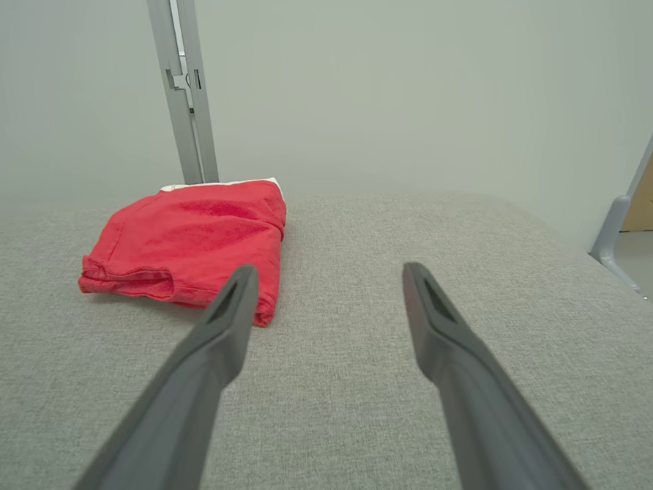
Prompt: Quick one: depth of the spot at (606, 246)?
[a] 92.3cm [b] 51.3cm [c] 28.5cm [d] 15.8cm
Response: [a]

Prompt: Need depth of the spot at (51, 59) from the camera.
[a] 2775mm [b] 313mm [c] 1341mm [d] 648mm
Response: [d]

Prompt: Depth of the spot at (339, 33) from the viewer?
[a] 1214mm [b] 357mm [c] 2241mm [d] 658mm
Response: [d]

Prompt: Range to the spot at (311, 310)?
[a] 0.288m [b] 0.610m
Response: [a]

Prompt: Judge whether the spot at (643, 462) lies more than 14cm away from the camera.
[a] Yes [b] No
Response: [a]

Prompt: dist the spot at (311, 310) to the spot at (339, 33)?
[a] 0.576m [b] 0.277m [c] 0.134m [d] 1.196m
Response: [a]

